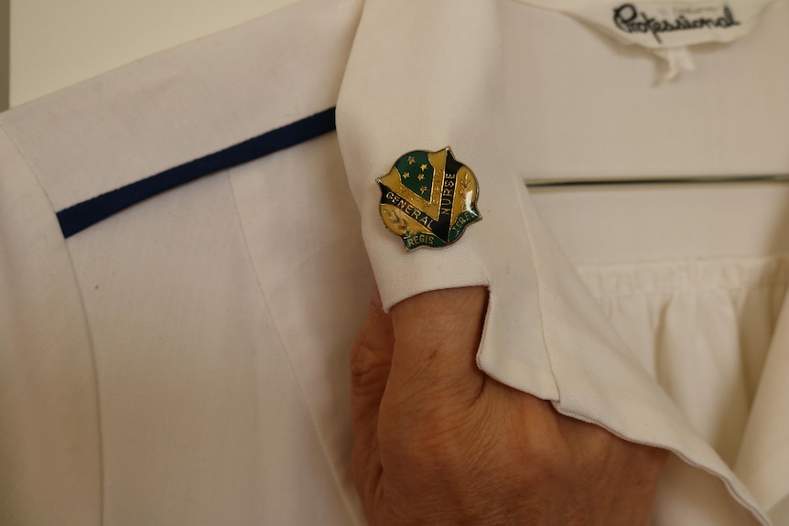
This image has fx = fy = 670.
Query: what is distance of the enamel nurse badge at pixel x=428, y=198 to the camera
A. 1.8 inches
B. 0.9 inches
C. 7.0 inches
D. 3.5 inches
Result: C
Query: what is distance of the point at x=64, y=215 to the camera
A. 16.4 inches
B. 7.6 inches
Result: B
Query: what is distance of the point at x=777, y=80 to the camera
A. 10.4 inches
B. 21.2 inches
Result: A
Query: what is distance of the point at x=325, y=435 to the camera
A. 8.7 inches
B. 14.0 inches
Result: A
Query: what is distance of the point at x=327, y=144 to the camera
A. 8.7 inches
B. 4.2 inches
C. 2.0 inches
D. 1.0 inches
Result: A
